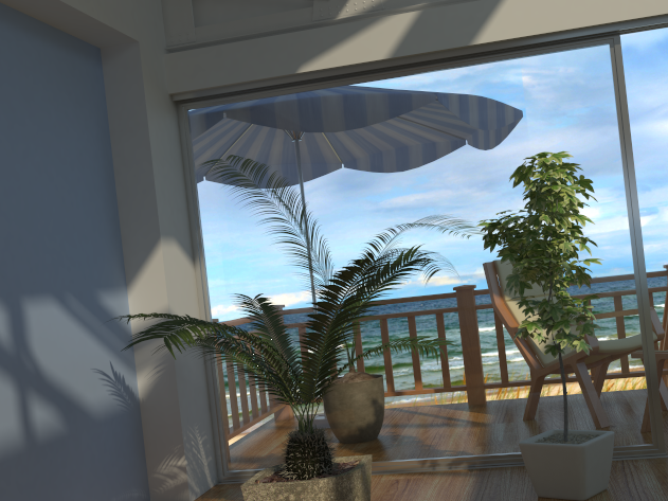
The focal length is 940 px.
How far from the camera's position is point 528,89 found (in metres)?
4.49

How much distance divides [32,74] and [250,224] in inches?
54.0

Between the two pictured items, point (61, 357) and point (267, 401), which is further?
point (267, 401)

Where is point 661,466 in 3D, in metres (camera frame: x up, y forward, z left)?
(-0.96, 4.14, -1.45)

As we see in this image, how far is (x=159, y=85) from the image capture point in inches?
183

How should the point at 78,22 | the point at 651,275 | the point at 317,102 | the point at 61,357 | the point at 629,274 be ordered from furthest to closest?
the point at 651,275 → the point at 317,102 → the point at 629,274 → the point at 78,22 → the point at 61,357

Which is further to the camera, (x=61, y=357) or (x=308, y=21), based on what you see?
(x=308, y=21)

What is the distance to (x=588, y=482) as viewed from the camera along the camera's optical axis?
3.71 meters

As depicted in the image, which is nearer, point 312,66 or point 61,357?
point 61,357

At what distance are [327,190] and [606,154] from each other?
1.34 m

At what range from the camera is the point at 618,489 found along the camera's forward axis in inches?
151

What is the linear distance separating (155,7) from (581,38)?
208 cm

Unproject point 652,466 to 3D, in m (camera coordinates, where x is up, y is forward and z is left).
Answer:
(-0.96, 4.16, -1.42)

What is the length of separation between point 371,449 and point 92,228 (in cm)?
173

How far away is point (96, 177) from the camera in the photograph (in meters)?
4.31

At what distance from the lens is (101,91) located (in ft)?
14.6

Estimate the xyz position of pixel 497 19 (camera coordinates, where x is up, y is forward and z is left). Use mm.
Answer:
(1073, 4406, -758)

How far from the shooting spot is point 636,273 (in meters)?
4.38

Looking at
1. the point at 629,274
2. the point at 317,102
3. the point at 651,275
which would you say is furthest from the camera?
the point at 651,275

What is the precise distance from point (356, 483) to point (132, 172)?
1.86 meters

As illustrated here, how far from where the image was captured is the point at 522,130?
14.8ft

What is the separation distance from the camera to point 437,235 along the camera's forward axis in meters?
4.59

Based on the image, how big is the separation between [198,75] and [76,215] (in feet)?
3.49
